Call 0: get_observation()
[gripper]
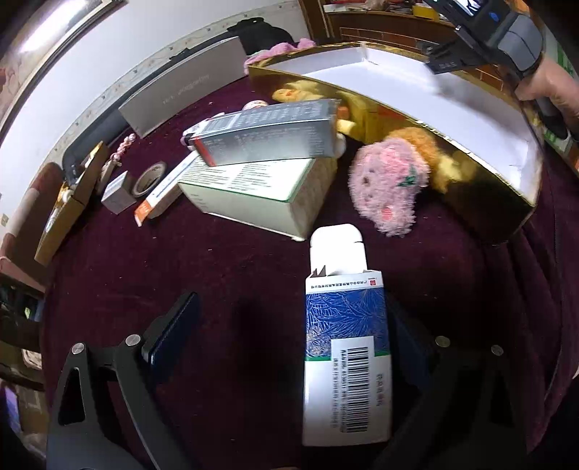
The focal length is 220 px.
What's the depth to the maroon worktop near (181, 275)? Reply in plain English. That's 16.0 cm.
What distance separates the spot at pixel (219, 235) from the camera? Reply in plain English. Roughly 17.0 cm from the viewpoint.
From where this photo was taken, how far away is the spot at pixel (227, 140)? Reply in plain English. The depth is 12.6 cm.
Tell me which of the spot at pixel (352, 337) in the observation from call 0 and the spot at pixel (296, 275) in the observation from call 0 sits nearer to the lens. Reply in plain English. The spot at pixel (352, 337) in the observation from call 0 is nearer.
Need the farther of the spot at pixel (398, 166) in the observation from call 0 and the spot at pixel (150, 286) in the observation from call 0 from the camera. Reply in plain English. It's the spot at pixel (150, 286) in the observation from call 0.
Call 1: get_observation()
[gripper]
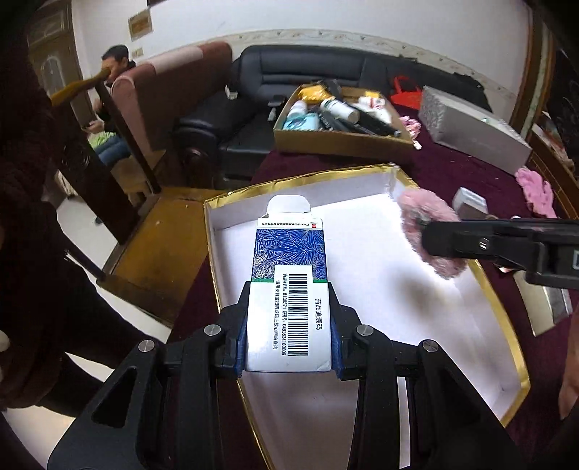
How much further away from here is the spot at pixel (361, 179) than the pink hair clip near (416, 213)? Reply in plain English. Depth difference is 14.1 cm.
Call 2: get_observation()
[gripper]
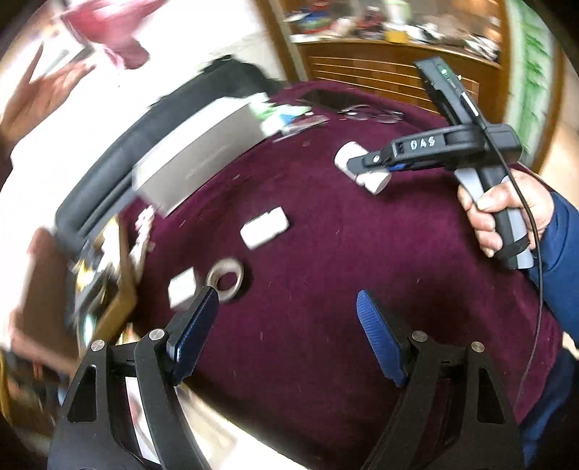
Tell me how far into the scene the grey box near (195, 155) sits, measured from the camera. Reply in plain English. The camera is 39.7 cm from the grey box near (195, 155).
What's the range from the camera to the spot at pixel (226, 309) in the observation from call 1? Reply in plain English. About 9.0 cm.
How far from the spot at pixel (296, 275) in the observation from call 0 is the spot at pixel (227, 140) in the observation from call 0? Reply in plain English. I get 9.4 cm.
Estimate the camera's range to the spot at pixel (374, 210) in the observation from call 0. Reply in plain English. It's about 12.2 cm away.
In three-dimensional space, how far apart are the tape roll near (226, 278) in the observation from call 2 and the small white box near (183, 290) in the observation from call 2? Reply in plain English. 6.4 cm or so.
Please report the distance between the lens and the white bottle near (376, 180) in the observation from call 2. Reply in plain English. The depth is 21.8 cm.
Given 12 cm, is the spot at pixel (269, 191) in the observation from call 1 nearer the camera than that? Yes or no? No
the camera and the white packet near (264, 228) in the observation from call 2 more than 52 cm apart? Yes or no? No
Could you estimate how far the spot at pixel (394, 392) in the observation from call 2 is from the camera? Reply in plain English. Depth: 16.3 cm.
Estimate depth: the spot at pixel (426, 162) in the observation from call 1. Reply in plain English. The spot at pixel (426, 162) in the observation from call 1 sits about 32.9 cm away.
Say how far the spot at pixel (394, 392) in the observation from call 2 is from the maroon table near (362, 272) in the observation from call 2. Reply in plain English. Straight line: 14.4 cm.
